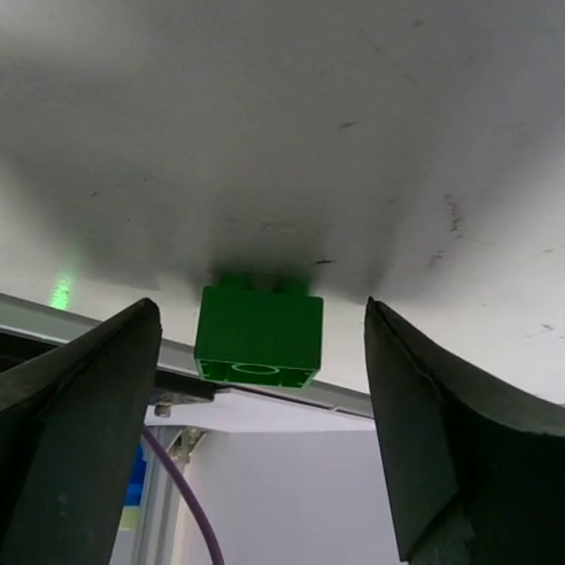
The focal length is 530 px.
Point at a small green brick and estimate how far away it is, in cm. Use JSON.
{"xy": [258, 337], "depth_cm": 13.4}
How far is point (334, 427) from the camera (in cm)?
43.8
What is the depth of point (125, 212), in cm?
11.4
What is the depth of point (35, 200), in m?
0.11
